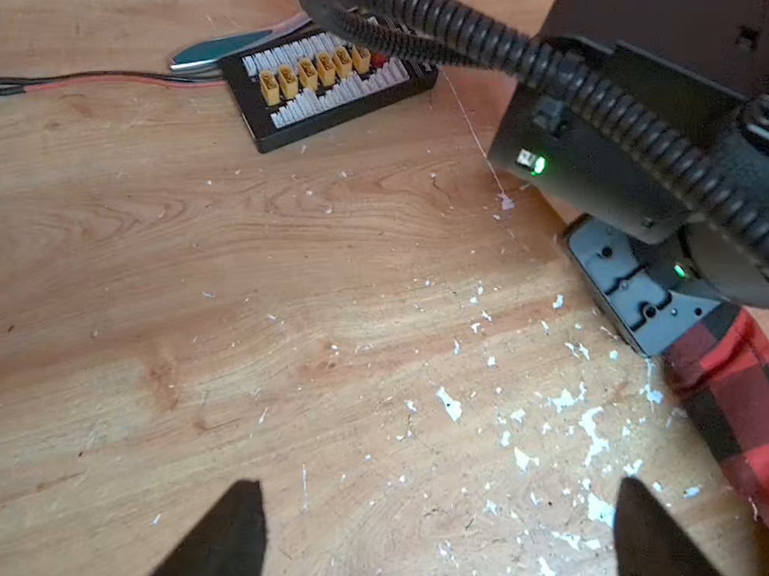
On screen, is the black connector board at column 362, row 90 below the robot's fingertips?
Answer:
No.
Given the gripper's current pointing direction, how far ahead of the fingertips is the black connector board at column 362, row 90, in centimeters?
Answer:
30.4 centimeters.
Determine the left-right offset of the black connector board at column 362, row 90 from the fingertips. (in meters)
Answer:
Left 0.052 meters.
